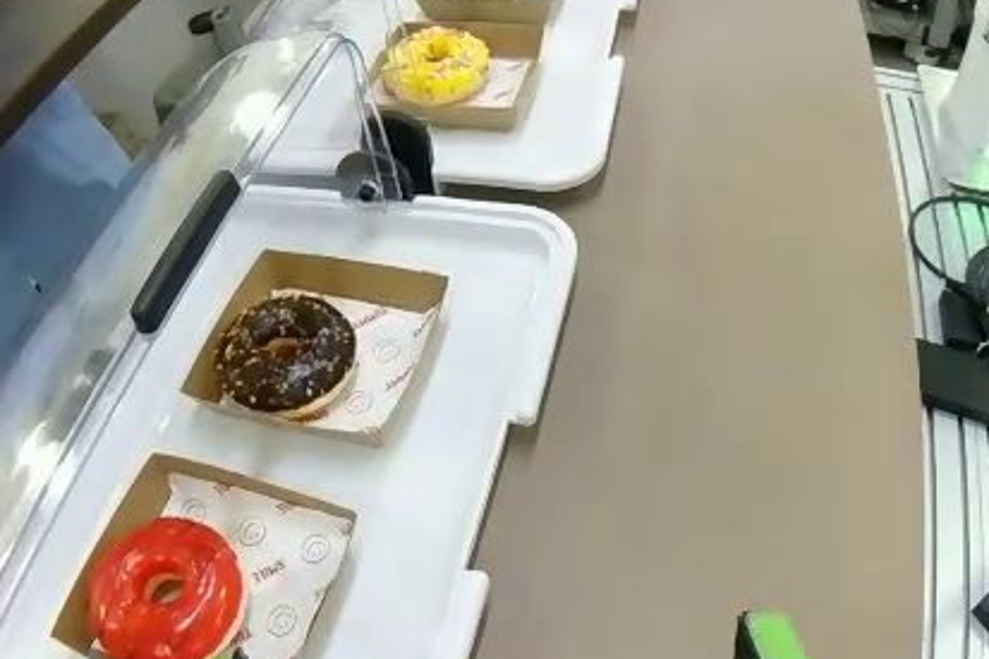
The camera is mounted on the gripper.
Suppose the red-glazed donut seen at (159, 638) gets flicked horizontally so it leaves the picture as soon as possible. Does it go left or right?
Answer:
left
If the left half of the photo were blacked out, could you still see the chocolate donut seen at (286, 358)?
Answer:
no
